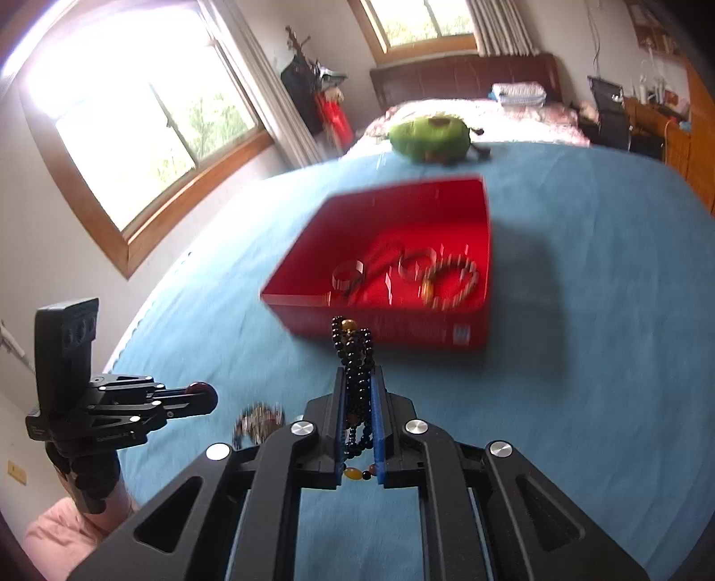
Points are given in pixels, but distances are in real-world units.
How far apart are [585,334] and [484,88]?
2601 millimetres

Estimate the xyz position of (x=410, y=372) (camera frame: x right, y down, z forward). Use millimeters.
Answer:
(52, 67, 257)

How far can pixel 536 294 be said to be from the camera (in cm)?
25.4

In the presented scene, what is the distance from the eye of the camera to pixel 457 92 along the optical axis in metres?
1.818

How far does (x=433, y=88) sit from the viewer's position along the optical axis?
1.877 m

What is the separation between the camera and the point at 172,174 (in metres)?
1.254

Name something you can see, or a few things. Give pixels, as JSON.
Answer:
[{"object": "beaded bracelet", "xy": [451, 279]}, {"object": "dark beaded necklace", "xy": [355, 371]}]

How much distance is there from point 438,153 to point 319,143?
1.995 meters

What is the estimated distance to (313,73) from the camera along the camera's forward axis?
1.667m

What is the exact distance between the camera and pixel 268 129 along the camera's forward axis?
66.67 inches

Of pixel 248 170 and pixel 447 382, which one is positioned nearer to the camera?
pixel 447 382

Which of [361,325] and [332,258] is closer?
[361,325]

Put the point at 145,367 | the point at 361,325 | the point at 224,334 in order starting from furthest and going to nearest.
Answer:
the point at 145,367, the point at 224,334, the point at 361,325

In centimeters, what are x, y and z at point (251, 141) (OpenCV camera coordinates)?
(-76.6, -117.5, 162.1)

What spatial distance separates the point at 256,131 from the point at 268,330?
2024 mm

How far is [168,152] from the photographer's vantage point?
1.187 meters

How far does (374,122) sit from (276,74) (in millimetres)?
991

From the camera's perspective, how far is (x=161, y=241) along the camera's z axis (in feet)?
3.934
